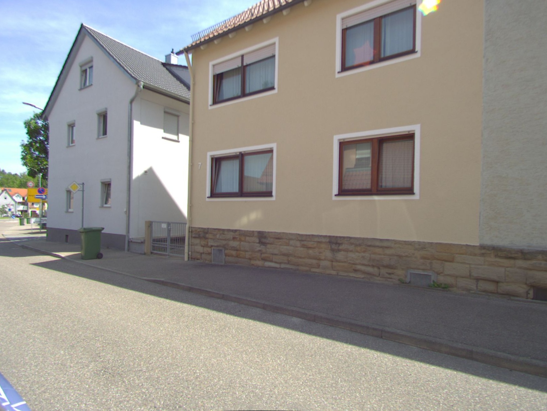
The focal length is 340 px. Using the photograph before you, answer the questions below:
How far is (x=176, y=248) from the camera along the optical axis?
46.0ft

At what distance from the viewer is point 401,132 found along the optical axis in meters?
7.17

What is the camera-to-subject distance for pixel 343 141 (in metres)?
8.00

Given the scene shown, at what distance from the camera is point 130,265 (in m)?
10.9

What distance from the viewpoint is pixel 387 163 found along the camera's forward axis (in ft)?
25.4

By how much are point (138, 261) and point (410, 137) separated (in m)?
9.49

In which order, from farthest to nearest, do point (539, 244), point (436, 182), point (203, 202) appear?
point (203, 202), point (436, 182), point (539, 244)

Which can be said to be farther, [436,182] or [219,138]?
[219,138]

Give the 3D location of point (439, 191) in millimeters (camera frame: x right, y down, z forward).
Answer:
(3194, -259, 6712)

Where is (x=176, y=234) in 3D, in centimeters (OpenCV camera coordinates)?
(-436, 127, 1519)

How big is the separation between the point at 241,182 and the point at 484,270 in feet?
20.5

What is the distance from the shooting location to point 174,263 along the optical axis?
11340mm

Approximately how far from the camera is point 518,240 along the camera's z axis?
5.97m

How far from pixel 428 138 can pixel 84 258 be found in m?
10.8

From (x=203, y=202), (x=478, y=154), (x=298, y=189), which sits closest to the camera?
(x=478, y=154)

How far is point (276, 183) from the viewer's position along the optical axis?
29.6 ft

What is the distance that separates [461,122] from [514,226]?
2.03m

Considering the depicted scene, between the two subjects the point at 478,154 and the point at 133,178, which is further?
the point at 133,178

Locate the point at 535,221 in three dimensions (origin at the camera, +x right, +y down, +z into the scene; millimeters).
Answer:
(4370, 264, 5852)

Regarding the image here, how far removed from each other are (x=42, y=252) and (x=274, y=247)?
35.5 ft

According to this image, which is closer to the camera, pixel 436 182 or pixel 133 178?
pixel 436 182

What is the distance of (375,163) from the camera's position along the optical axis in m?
7.60

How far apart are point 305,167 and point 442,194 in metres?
3.11
